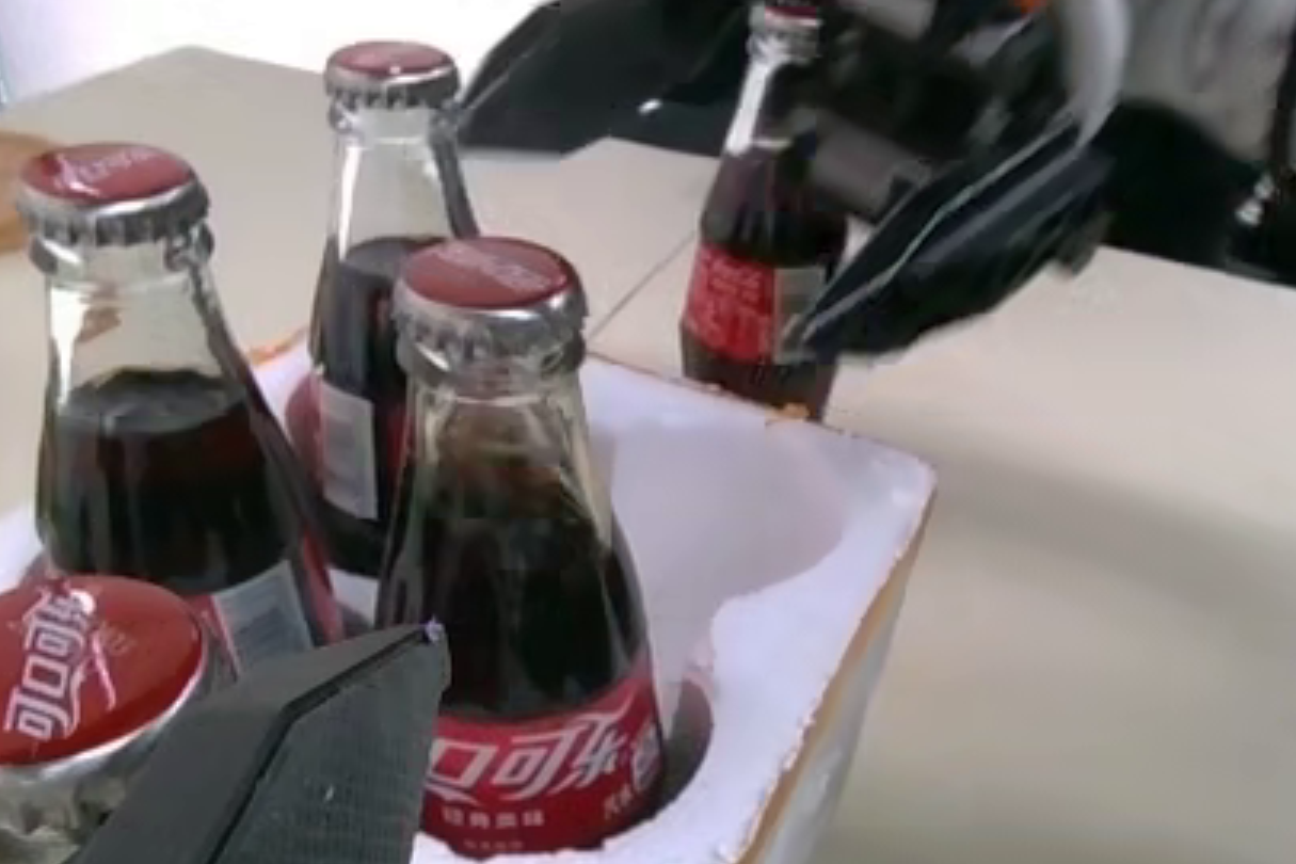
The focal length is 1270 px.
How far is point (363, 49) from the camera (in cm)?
26.5
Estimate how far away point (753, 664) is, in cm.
25.8
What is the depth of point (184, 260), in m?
0.21
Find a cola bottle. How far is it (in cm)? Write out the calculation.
Location: (504, 555)
Endpoints: (388, 568), (618, 525)
Size in pixels = sqrt((618 - 388)^2 + (568 - 525)^2) = 234 px
Real size ≈ 4.0 cm
Distance = focal length * real size / size in pixels = 1270 * 4.0 / 234 = 21.7 cm
